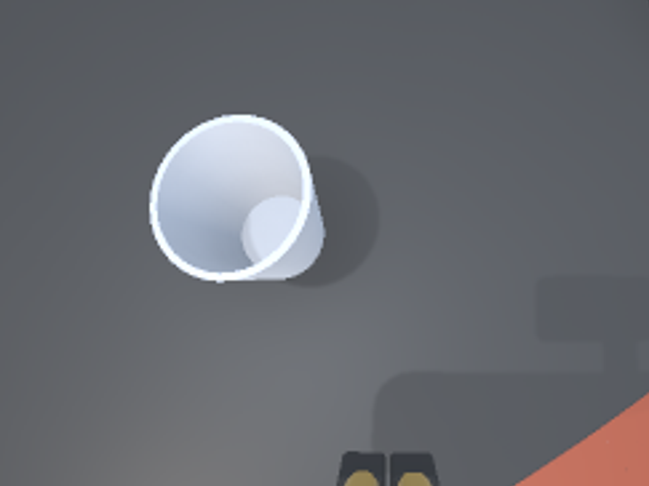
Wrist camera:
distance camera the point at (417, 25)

Its depth is about 28.8 centimeters.

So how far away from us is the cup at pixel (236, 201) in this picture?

Roughly 26.4 centimeters from the viewpoint.

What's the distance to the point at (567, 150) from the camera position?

Roughly 26.1 centimeters.

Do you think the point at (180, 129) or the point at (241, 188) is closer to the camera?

That's the point at (241, 188).

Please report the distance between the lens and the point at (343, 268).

I'd say 27.0 centimeters.

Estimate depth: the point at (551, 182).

Its depth is about 26.0 centimeters.

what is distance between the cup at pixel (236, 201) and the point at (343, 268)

Estimated: 6.3 centimeters.

